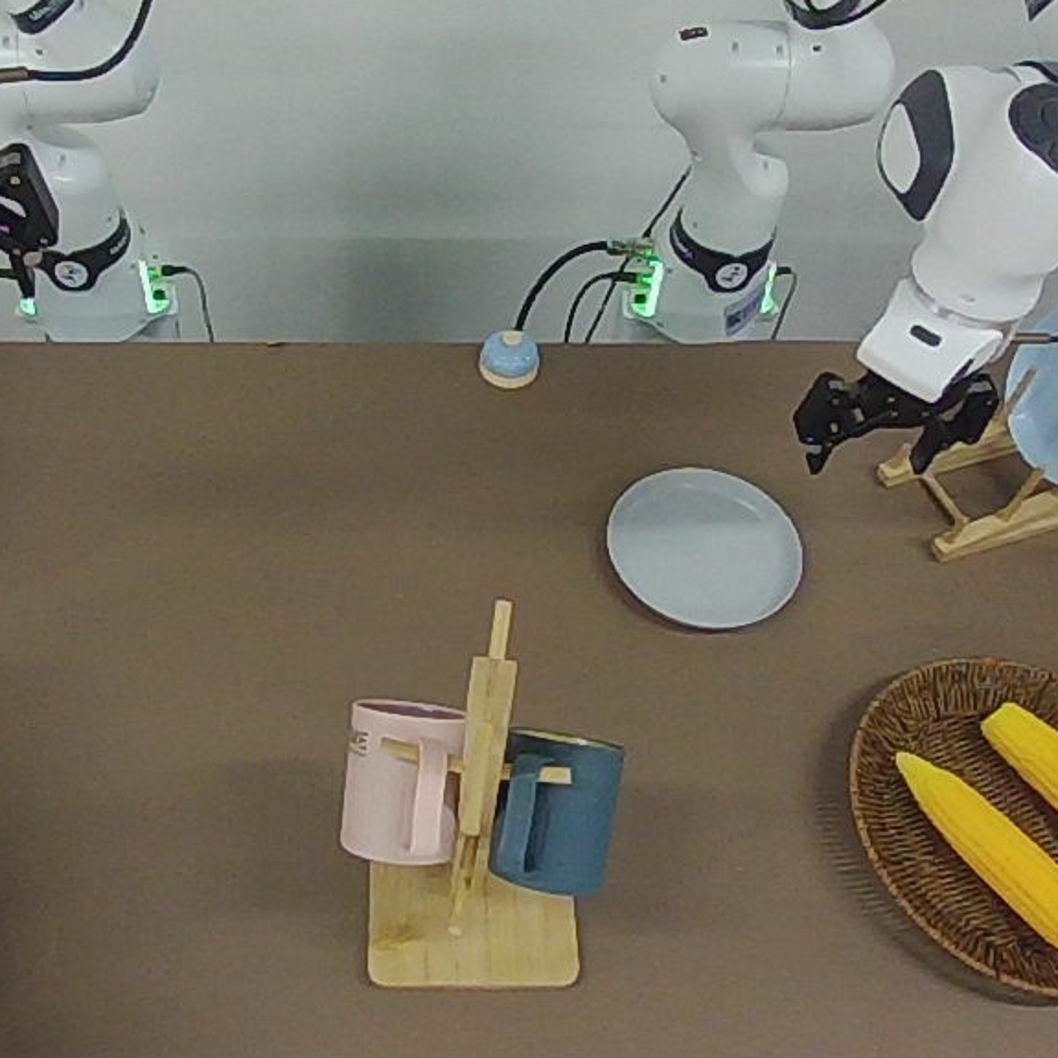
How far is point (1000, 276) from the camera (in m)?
0.743
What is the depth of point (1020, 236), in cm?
71.5
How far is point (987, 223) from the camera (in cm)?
72.0
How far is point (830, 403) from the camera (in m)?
0.886
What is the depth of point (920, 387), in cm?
77.9
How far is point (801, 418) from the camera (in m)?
0.932
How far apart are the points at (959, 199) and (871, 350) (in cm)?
11.1
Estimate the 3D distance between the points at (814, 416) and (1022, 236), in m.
0.221
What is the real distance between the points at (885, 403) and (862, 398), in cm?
2.0
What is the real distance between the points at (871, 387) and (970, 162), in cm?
19.8
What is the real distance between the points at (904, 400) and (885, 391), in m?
0.016
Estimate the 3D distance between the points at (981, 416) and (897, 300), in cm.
17.2
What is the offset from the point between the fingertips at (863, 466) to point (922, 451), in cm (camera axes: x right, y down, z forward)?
4.5, -1.2, -1.4
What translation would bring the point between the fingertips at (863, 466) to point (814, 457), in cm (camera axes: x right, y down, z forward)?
-5.1, -0.6, -2.3
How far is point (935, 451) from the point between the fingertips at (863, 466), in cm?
5.8
